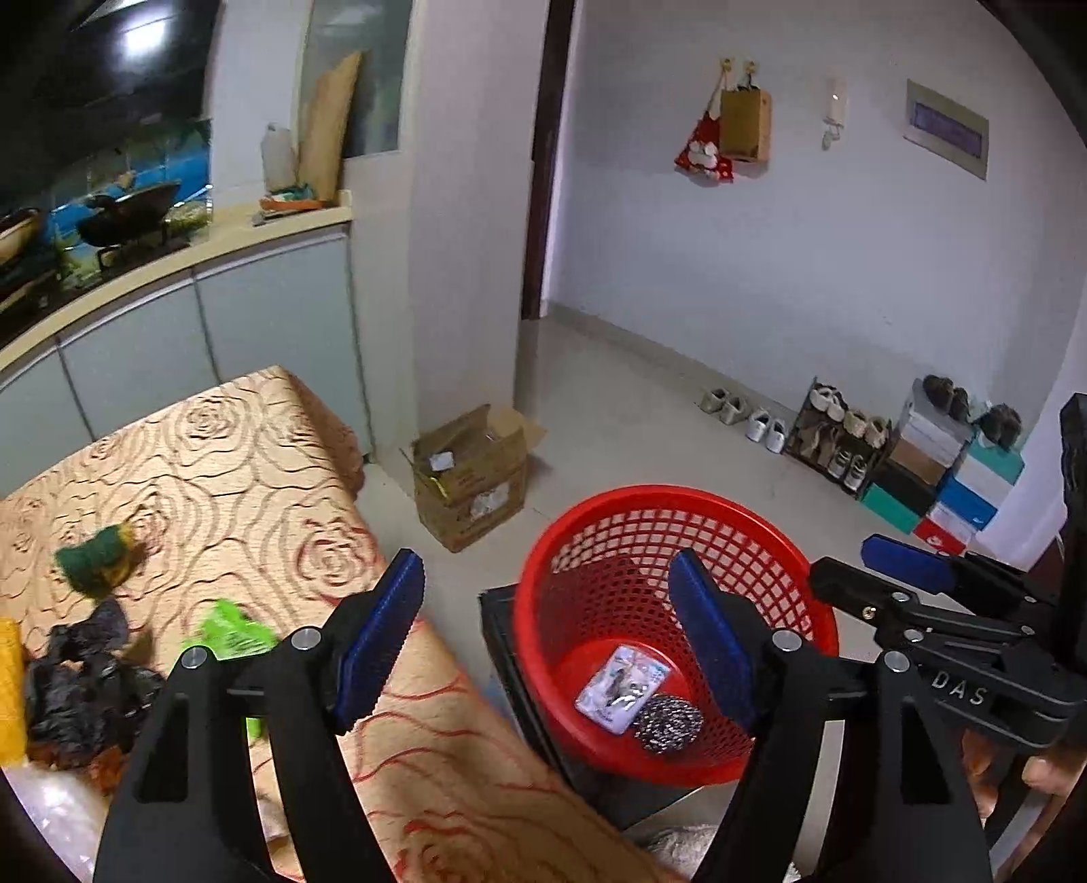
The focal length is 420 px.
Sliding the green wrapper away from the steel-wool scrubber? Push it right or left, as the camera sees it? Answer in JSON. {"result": "left"}
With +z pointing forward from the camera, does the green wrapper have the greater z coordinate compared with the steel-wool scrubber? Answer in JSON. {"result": "no"}
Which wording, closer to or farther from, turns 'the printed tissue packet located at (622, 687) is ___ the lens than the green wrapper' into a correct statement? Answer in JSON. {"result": "farther from"}
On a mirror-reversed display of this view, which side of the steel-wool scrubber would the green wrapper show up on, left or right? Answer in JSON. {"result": "right"}
